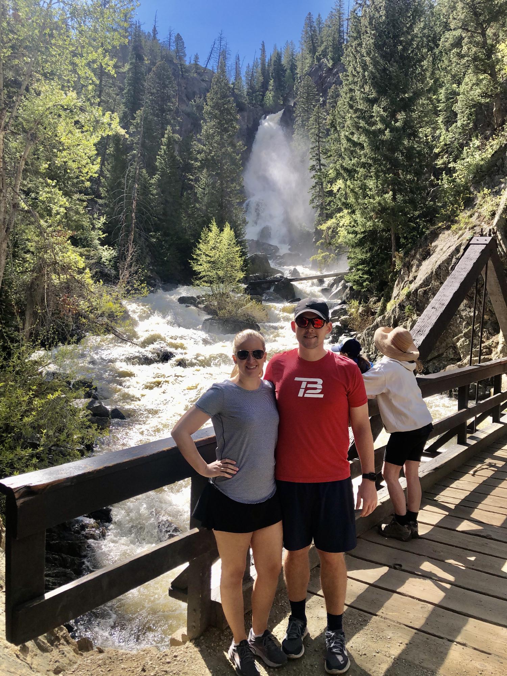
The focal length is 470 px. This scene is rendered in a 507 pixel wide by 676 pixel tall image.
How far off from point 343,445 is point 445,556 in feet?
5.75

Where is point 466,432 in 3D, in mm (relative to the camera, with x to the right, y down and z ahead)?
(2596, 1157, 5766)

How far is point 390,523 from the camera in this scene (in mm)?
3518

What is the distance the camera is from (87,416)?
466 inches

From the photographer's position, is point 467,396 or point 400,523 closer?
point 400,523

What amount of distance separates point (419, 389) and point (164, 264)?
3547cm

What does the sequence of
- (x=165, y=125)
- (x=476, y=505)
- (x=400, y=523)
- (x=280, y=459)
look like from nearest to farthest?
(x=280, y=459) < (x=400, y=523) < (x=476, y=505) < (x=165, y=125)

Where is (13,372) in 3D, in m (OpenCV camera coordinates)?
(-4.85, 0.69, 9.55)

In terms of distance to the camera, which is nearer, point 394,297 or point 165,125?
point 394,297

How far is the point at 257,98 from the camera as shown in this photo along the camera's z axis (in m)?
78.1

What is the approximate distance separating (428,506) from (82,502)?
3.40 metres

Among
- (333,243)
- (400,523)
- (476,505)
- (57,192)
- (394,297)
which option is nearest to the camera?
(400,523)

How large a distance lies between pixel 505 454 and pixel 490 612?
3.73 meters

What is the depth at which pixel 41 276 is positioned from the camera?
1148cm

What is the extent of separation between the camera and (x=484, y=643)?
2299 millimetres

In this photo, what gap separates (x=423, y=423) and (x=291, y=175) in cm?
6285

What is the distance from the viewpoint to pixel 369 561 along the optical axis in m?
3.14

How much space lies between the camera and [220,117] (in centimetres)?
4344

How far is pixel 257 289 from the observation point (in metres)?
35.4

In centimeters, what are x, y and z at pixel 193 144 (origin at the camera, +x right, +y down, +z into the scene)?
(-561, -1799, 4394)

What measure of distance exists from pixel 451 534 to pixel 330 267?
40.2 metres

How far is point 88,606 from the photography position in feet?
5.68

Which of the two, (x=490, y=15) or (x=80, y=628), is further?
(x=490, y=15)
